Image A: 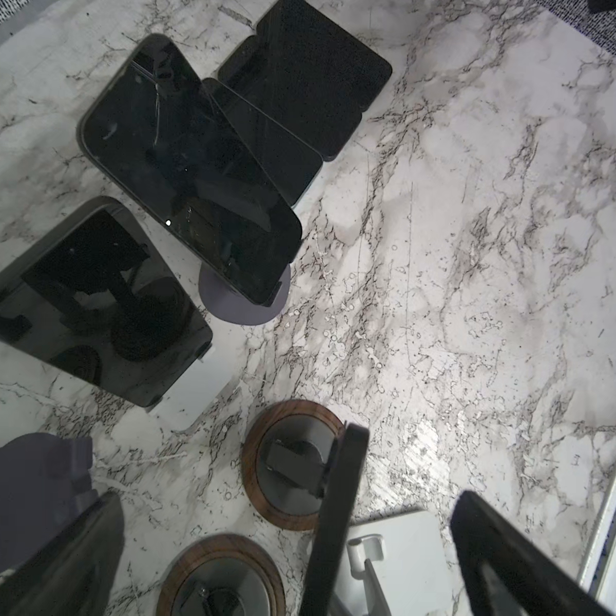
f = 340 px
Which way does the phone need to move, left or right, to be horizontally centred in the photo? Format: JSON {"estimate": "right"}
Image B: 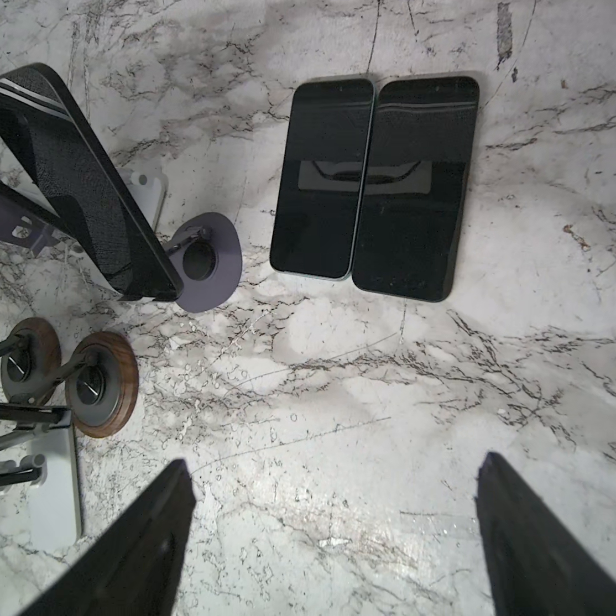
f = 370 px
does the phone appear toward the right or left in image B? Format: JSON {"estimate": "right"}
